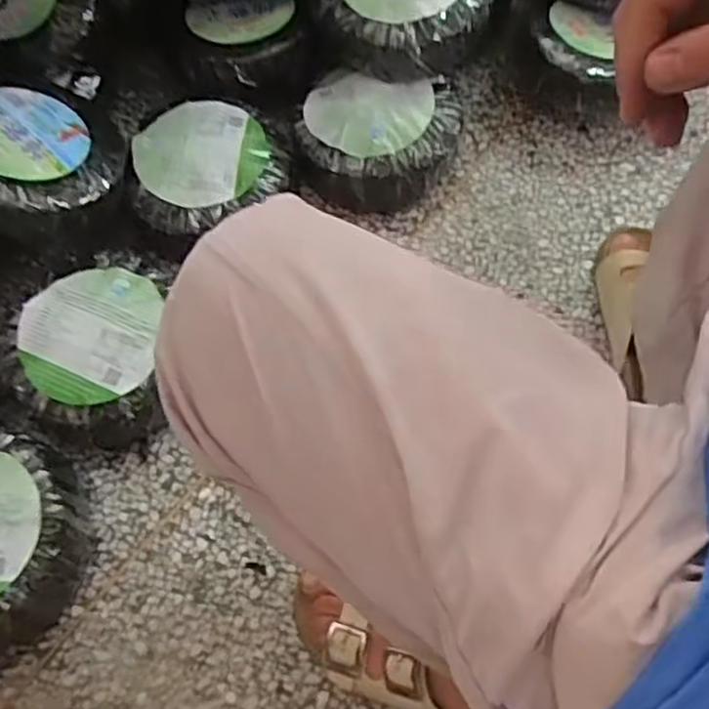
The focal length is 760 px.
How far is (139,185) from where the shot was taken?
82.0 cm

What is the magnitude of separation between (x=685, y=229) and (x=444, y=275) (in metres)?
0.344

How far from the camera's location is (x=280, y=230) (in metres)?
0.371

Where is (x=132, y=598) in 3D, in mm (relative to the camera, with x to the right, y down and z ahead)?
(-215, 235, 730)

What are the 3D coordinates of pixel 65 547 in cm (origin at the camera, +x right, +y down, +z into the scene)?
(-26.2, 17.5, 68.7)

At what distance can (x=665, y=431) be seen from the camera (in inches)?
13.62

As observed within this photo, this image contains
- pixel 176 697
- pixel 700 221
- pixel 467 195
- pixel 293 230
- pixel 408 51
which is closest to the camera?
pixel 293 230

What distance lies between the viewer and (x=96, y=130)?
0.821 metres

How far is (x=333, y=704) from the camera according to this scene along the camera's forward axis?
2.229ft

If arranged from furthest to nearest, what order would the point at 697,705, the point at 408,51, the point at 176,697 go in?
the point at 408,51
the point at 176,697
the point at 697,705

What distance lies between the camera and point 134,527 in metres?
0.760

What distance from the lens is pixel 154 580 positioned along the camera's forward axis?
73.6 centimetres

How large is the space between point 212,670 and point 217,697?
2.4 cm

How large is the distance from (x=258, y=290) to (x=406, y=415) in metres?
0.088

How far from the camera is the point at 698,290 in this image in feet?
2.099

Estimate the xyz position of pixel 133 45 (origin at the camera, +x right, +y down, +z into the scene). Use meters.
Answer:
(-0.284, -0.397, 0.972)

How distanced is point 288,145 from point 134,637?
55.4 centimetres

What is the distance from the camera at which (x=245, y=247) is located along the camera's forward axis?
0.364 m

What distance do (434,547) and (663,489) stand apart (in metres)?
0.100

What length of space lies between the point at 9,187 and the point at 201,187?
0.191 m

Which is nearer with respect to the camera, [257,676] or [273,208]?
[273,208]

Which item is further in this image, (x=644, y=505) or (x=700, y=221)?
(x=700, y=221)

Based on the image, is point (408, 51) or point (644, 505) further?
point (408, 51)
